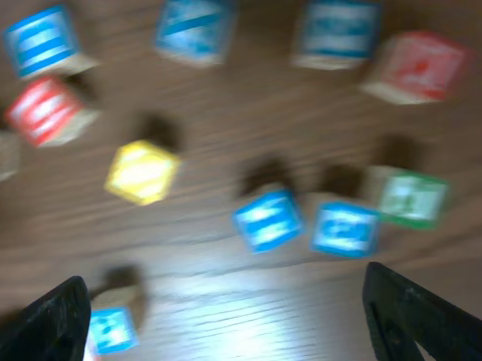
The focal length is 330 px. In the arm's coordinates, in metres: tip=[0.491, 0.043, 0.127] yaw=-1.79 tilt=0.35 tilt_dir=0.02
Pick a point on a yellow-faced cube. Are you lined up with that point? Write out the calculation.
Yellow-faced cube: at (145, 164)
Going straight down, the gripper lands at: (234, 212)
Error right in the picture ≈ -0.053 m
Error up in the picture ≈ 0.033 m
Picture right, in the arm's axes = (cos(yaw), sin(yaw)) = (cos(-1.79), sin(-1.79)) = (-0.217, -0.976)
Picture up, in the arm's axes = (-sin(yaw), cos(yaw)) = (0.976, -0.217)
Move = error right × picture right + error up × picture up = -0.053 × (-0.217, -0.976) + 0.033 × (0.976, -0.217) = (0.044, 0.045) m
Goal = tip + move = (0.491, 0.043) + (0.044, 0.045) = (0.535, 0.088) m
Distance to move = √(0.044² + 0.045²) = 0.063 m
Lined up (within 0.02 m)? 0.063 ≥ 0.02, so no
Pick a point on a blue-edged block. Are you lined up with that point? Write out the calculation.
Blue-edged block: at (267, 220)
Going straight down, the gripper lands at: (234, 212)
Error right in the picture ≈ 0.020 m
Error up in the picture ≈ 0.001 m
Picture right, in the arm's axes = (cos(yaw), sin(yaw)) = (cos(-1.79), sin(-1.79)) = (-0.217, -0.976)
Picture up, in the arm's axes = (-sin(yaw), cos(yaw)) = (0.976, -0.217)
Move = error right × picture right + error up × picture up = 0.020 × (-0.217, -0.976) + 0.001 × (0.976, -0.217) = (-0.003, -0.020) m
Goal = tip + move = (0.491, 0.043) + (-0.003, -0.020) = (0.488, 0.023) m
Distance to move = √((-0.003)² + (-0.020)²) = 0.02022 m
Lined up (within 0.02 m)? 0.02022 ≥ 0.02, so no
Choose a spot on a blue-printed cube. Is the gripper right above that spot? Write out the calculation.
Blue-printed cube: at (198, 20)
Going straight down, the gripper lands at: (234, 212)
Error right in the picture ≈ -0.019 m
Error up in the picture ≈ 0.115 m
Picture right, in the arm's axes = (cos(yaw), sin(yaw)) = (cos(-1.79), sin(-1.79)) = (-0.217, -0.976)
Picture up, in the arm's axes = (-sin(yaw), cos(yaw)) = (0.976, -0.217)
Move = error right × picture right + error up × picture up = -0.019 × (-0.217, -0.976) + 0.115 × (0.976, -0.217) = (0.116, -0.006) m
Goal = tip + move = (0.491, 0.043) + (0.116, -0.006) = (0.607, 0.037) m
Distance to move = √(0.116² + (-0.006)²) = 0.116 m
Lined up (within 0.02 m)? 0.116 ≥ 0.02, so no
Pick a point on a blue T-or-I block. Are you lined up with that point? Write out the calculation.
Blue T-or-I block: at (345, 221)
Going straight down, the gripper lands at: (234, 212)
Error right in the picture ≈ 0.066 m
Error up in the picture ≈ 0.001 m
Picture right, in the arm's axes = (cos(yaw), sin(yaw)) = (cos(-1.79), sin(-1.79)) = (-0.217, -0.976)
Picture up, in the arm's axes = (-sin(yaw), cos(yaw)) = (0.976, -0.217)
Move = error right × picture right + error up × picture up = 0.066 × (-0.217, -0.976) + 0.001 × (0.976, -0.217) = (-0.013, -0.065) m
Goal = tip + move = (0.491, 0.043) + (-0.013, -0.065) = (0.478, -0.022) m
Distance to move = √((-0.013)² + (-0.065)²) = 0.066 m
Lined up (within 0.02 m)? 0.066 ≥ 0.02, so no
